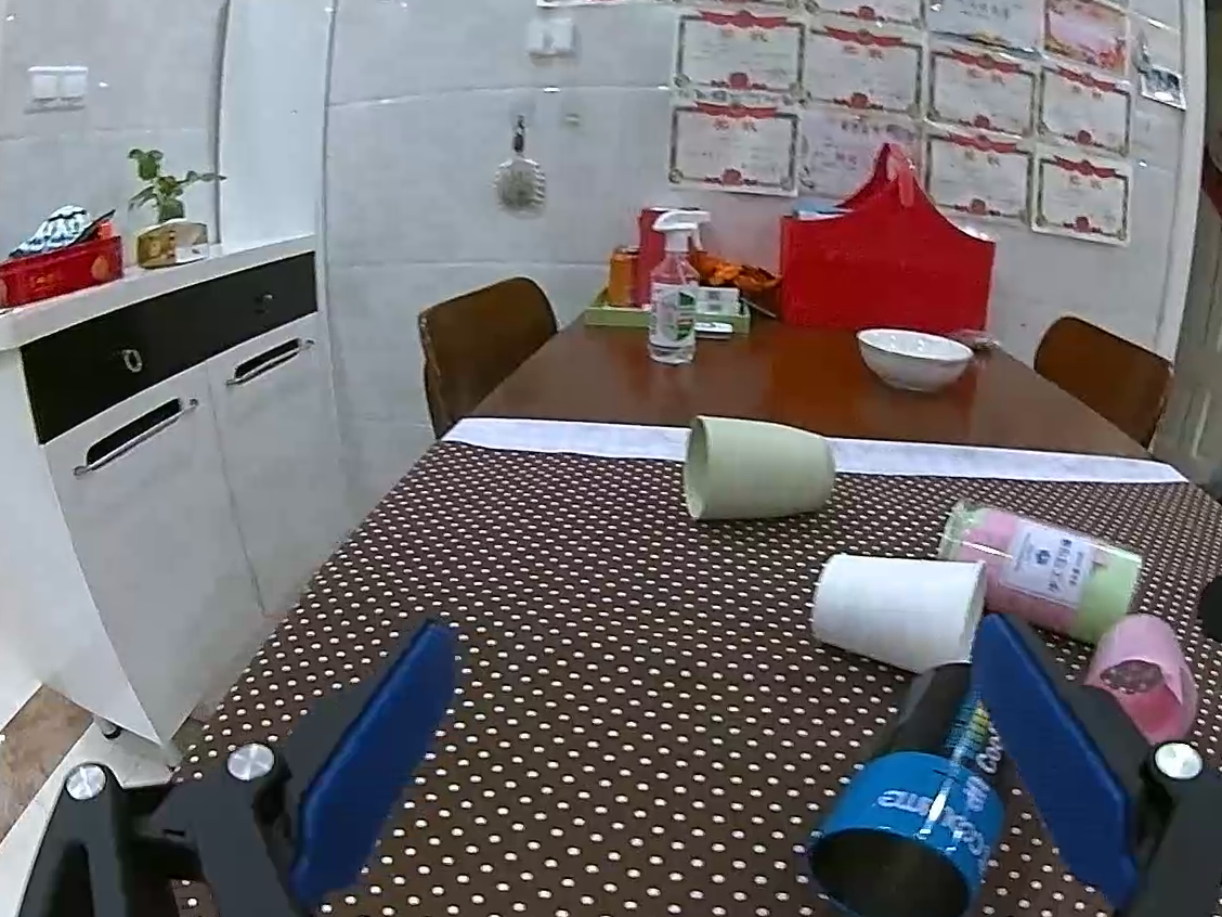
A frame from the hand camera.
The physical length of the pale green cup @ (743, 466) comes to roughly 0.12 m.
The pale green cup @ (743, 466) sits 0.49 m from the camera.
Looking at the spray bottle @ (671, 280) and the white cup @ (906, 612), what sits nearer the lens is the white cup.
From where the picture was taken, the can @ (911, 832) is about 0.19 m away.
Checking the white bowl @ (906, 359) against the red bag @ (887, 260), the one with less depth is the white bowl.
